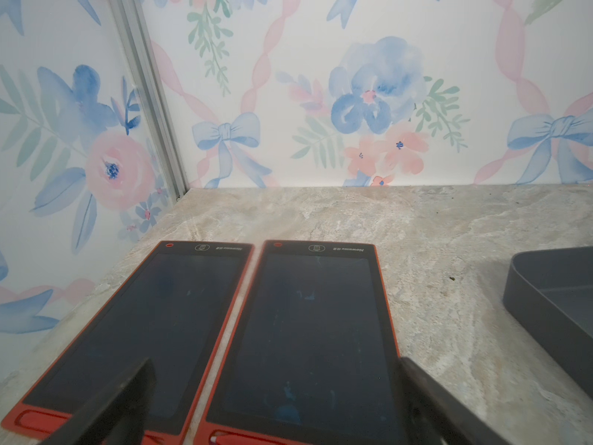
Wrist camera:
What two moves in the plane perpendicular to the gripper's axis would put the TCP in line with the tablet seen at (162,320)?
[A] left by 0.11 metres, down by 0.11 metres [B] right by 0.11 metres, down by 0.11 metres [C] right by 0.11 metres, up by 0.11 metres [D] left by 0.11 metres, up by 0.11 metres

A

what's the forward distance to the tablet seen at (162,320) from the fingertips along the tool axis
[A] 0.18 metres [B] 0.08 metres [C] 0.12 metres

C

